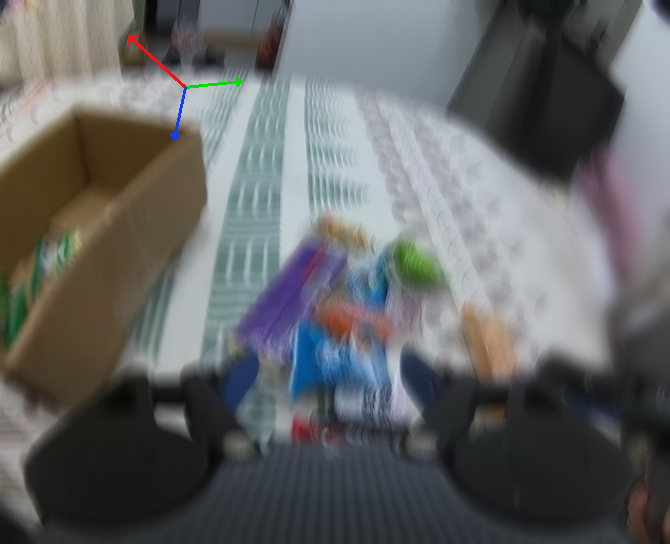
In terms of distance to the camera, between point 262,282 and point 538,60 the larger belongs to point 538,60.
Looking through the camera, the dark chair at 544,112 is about 48.7cm away.
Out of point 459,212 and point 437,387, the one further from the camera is point 459,212.
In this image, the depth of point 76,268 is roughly 10.9cm.
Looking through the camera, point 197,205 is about 22.4cm away.
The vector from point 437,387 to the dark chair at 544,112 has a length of 70.4cm.
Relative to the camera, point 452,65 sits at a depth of 121.7cm.
